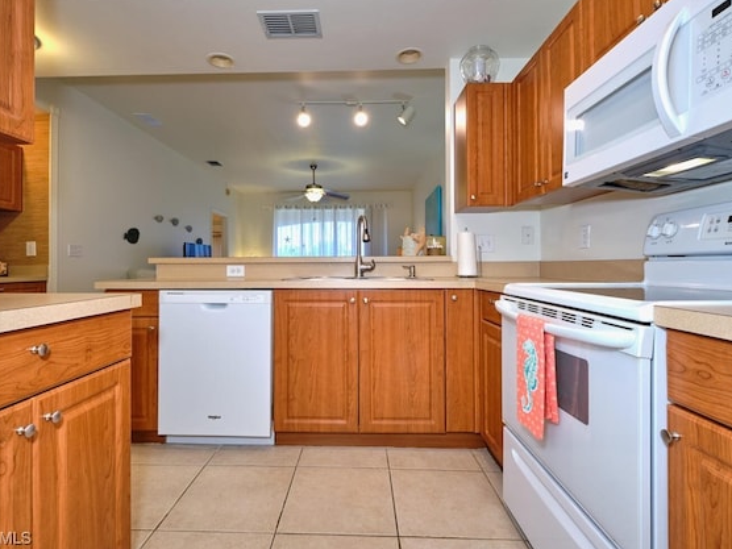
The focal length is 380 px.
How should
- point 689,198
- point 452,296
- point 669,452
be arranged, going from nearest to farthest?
point 669,452
point 689,198
point 452,296

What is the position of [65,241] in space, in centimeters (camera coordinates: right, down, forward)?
(-254, -28, 318)

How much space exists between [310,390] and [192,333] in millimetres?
685

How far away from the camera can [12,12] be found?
906mm

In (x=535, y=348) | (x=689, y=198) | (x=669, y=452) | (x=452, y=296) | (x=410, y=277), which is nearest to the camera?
(x=669, y=452)

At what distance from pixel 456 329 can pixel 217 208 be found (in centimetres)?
553

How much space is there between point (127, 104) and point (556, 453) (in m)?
4.28

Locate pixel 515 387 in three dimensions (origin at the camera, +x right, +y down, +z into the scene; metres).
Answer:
(0.53, 0.40, 1.35)

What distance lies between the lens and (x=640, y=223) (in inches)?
61.8

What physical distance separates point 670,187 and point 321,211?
6497 millimetres

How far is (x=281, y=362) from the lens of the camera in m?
2.00

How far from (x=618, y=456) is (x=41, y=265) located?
393 centimetres

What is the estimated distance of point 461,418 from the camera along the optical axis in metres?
1.99

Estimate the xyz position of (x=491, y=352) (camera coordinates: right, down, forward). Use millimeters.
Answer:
(600, 370, 1822)

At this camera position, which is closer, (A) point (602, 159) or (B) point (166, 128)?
(A) point (602, 159)

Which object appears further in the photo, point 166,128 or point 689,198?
point 166,128

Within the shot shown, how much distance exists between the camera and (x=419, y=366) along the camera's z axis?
2.00 metres

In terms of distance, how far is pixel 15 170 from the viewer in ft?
10.0

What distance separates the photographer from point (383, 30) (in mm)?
2115

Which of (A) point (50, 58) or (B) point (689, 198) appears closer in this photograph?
(B) point (689, 198)

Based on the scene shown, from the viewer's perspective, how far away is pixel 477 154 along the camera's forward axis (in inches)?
85.0

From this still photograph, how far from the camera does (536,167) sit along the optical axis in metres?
1.84

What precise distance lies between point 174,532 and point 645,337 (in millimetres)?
1628
